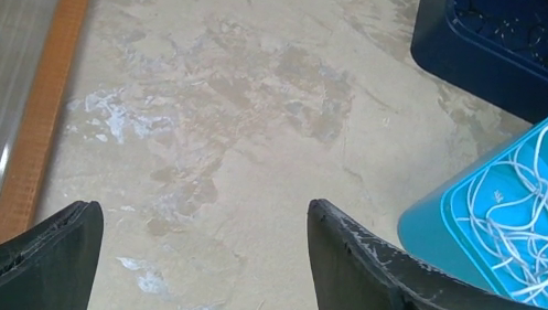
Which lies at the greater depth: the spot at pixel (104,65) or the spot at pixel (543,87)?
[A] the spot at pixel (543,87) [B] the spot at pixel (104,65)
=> [A] the spot at pixel (543,87)
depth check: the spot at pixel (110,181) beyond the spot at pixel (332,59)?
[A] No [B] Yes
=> [A] No
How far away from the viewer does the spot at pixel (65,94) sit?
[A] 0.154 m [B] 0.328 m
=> [B] 0.328 m
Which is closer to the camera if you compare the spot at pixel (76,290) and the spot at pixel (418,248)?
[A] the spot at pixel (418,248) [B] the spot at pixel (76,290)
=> [B] the spot at pixel (76,290)
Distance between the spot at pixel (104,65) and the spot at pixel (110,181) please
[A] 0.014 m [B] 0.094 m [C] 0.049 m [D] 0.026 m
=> [B] 0.094 m
